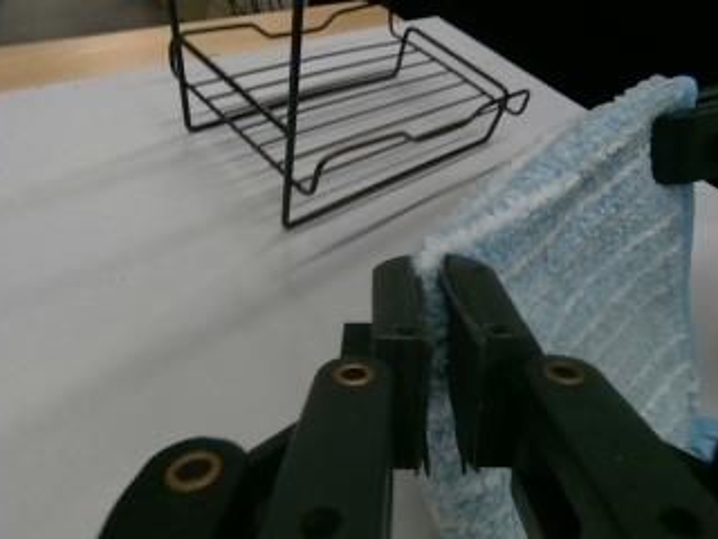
farther from camera (the point at (566, 203) vs the point at (84, 499)): the point at (84, 499)
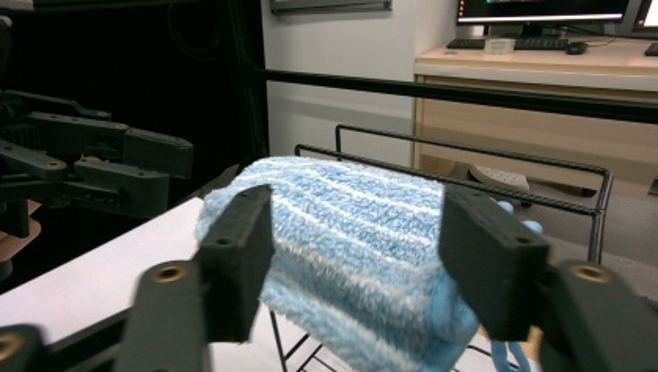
farther from camera (the point at (432, 40) vs the point at (583, 184)): the point at (432, 40)
